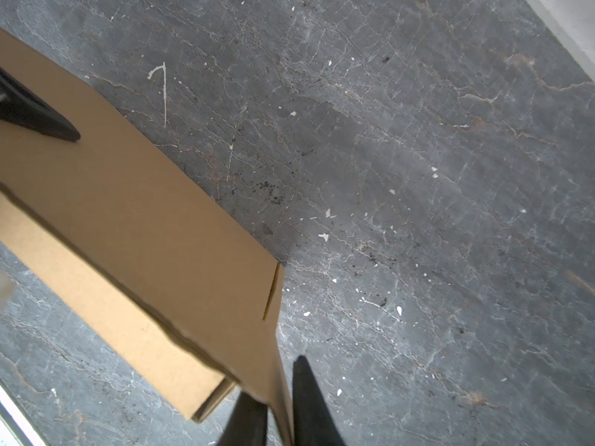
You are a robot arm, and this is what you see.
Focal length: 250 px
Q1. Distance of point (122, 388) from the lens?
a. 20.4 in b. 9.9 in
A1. b

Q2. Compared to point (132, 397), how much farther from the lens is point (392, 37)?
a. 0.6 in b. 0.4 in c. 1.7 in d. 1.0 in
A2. c

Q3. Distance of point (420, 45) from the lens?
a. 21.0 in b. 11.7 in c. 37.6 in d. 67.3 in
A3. b

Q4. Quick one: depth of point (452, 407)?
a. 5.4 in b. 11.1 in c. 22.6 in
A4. b

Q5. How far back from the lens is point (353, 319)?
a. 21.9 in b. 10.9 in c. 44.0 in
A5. b

